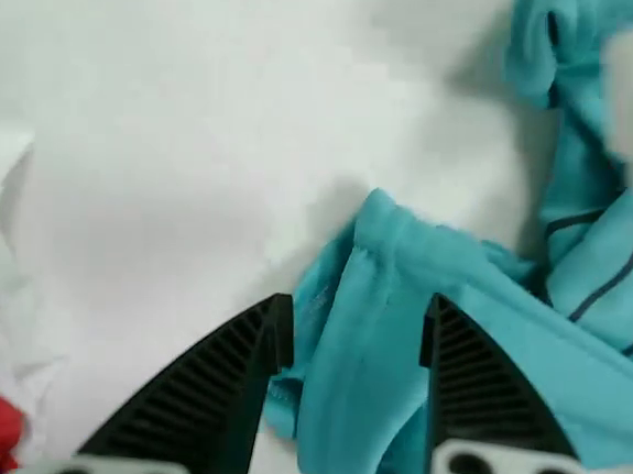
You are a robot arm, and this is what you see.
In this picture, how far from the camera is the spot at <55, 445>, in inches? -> about 9 in
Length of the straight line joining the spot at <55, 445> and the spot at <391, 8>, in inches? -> about 9 in
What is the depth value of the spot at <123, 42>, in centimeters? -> about 19 cm
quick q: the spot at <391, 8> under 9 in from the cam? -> yes
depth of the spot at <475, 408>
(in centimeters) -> about 9 cm
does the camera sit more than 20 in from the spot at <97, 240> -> no
